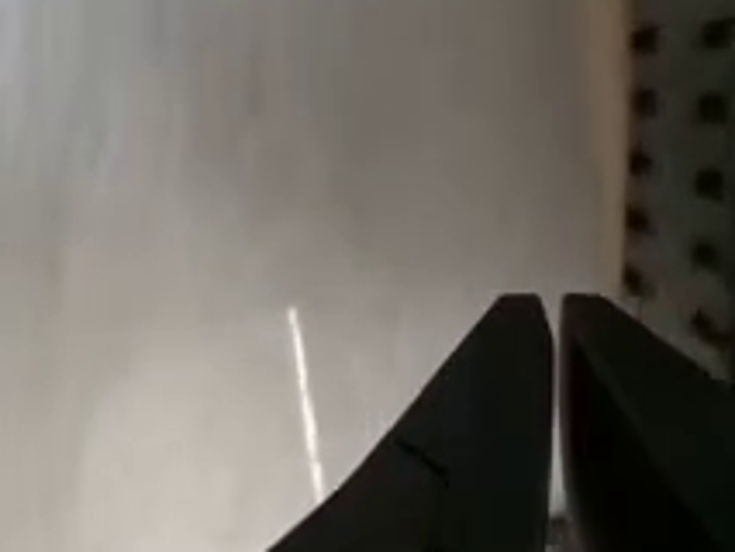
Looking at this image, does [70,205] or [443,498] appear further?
[70,205]

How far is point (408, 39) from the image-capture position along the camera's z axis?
182 mm

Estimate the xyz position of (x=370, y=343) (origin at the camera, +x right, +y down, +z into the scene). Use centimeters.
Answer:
(0.1, 1.1, 19.1)

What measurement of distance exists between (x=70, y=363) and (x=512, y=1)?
3.59 inches

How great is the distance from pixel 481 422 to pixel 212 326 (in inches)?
4.32

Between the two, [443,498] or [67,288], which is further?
[67,288]

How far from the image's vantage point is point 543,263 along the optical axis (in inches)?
7.68

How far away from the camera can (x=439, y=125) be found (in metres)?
0.186

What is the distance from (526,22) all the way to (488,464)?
0.416ft

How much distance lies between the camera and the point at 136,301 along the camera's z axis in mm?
181

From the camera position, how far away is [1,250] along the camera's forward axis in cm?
17.5

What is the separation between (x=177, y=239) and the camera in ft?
0.592

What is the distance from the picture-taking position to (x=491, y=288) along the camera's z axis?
19.4 cm

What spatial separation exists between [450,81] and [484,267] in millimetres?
32

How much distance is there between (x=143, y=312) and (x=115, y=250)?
0.035 feet

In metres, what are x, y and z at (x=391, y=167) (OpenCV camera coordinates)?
(0.004, -0.018, 0.186)

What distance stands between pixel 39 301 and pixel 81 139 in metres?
0.025

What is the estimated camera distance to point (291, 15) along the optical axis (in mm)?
178

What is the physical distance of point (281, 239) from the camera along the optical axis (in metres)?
0.184

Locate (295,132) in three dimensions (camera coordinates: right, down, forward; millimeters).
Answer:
(-11, -23, 181)
